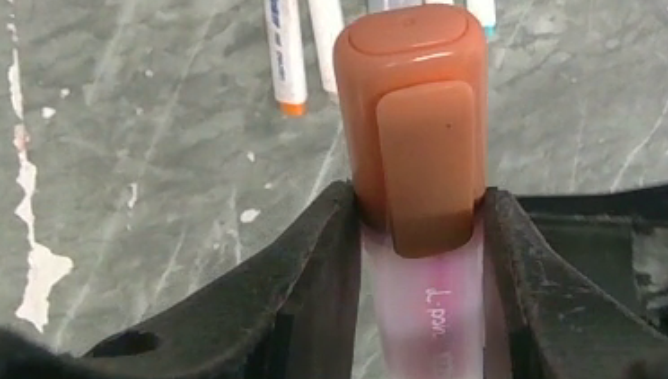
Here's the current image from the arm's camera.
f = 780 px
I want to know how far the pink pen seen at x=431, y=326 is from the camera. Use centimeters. Estimated at 16.1 cm.
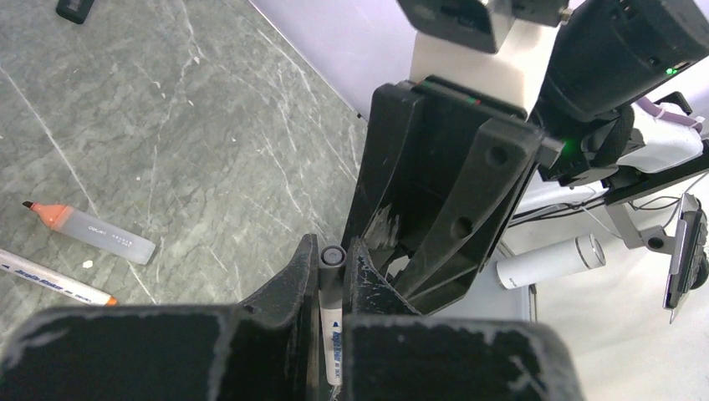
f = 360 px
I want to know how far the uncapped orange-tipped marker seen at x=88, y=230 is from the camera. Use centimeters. Estimated at 31.0 cm.
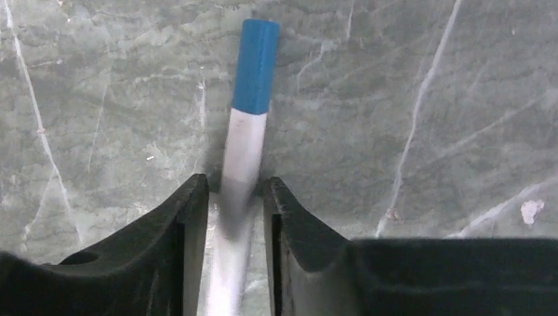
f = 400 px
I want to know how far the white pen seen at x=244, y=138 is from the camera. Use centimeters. Estimated at 14.2 cm.
